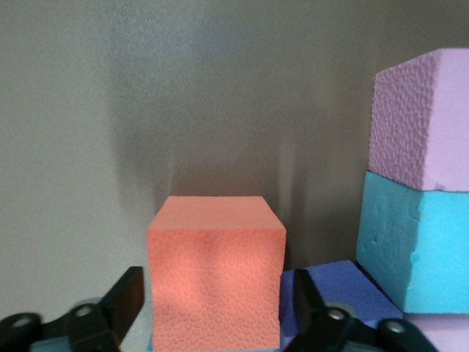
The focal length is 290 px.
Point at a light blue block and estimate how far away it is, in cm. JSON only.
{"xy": [412, 246], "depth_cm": 13.2}
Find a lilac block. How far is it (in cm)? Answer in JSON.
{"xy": [419, 142], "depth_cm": 12.7}
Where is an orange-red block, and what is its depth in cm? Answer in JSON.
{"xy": [217, 247], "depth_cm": 12.1}
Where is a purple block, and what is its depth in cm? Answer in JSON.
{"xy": [339, 281], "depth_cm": 17.1}
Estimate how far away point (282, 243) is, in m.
0.123
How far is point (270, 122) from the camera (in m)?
0.171
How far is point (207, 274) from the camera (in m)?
0.123
